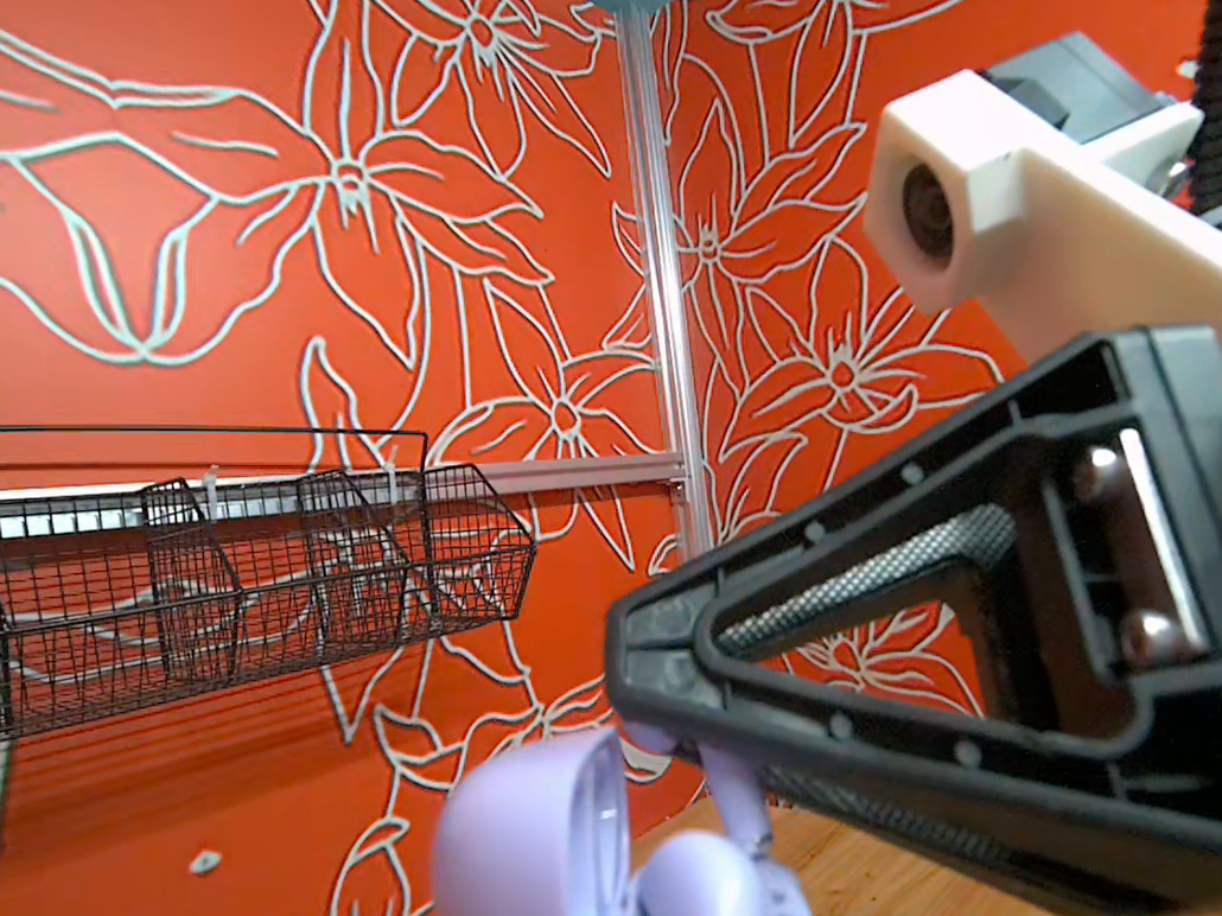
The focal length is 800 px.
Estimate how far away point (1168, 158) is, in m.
0.148
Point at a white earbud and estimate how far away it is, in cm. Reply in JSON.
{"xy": [702, 904], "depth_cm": 7.1}
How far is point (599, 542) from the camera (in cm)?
94.0
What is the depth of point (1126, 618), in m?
0.100
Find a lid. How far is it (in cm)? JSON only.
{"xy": [528, 860], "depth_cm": 6.9}
